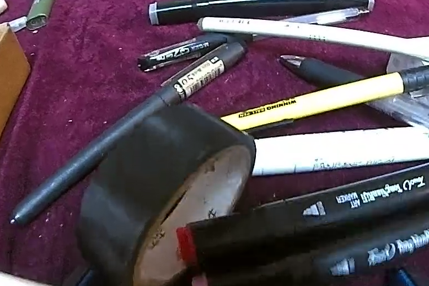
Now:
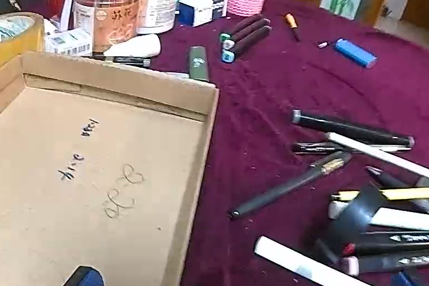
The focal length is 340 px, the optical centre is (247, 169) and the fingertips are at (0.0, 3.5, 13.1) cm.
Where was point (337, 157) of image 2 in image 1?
[213, 55]
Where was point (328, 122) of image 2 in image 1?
[204, 4]
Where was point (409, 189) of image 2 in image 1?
[364, 81]
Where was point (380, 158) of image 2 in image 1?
[305, 37]
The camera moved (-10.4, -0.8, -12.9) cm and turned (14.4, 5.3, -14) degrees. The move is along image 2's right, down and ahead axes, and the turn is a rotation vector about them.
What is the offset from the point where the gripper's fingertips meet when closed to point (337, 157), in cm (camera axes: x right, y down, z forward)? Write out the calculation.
In image 1: (213, 55)
Lens distortion: small
With the camera's turn undone = (213, 55) rotated by (-14.4, -5.3, 14) degrees = (201, 135)
Shift in x = 201 − 337 = -136 px
Pixels from centre = 201 − 247 = -46 px
Depth = (focal length × move right − pixels from centre × move ahead) ÷ shift = (340 × (-10.4) − (-46) × (-12.9)) ÷ (-136) = (-3536 − 593.4) ÷ (-136) = -4129.4 ÷ (-136) = 30.4 cm
Right of the camera ≈ 8.3 cm
Down from the camera ≈ -1.1 cm
Offset = (right, down, depth) − fingertips = (8.3, -1.1, 30.4) − (0.0, 3.5, 13.1) = (8.3, -4.6, 17.3) cm
Is that point where the fingertips would close? no
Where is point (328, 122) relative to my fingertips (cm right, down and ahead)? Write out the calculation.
In image 1: (204, 4)
Lens distortion: large, but it mostly cancels out here
With the camera's turn undone = (204, 4) rotated by (-14.4, -5.3, 14) degrees = (205, 90)
Shift in x = 205 − 328 = -123 px
Pixels from centre = 205 − 247 = -42 px
Depth = (focal length × move right − pixels from centre × move ahead) ÷ shift = (340 × (-10.4) − (-42) × (-12.9)) ÷ (-123) = (-3536 − 541.8) ÷ (-123) = -4077.8 ÷ (-123) = 33.2 cm
Right of the camera ≈ 8.2 cm
Down from the camera ≈ -4.6 cm
Offset = (right, down, depth) − fingertips = (8.2, -4.6, 33.2) − (0.0, 3.5, 13.1) = (8.2, -8.1, 20.1) cm
Is that point where the fingertips would close? no
